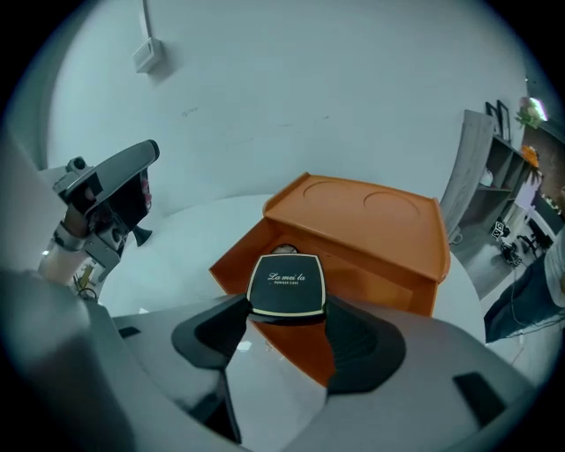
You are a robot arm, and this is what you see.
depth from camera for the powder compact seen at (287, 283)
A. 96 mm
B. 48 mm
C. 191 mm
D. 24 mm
A

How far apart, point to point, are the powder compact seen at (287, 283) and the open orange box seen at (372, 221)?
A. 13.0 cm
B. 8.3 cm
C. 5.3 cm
A

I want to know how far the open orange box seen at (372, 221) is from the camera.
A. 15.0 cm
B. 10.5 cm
A

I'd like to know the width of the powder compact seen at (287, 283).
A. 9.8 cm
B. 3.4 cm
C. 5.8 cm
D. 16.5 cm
C

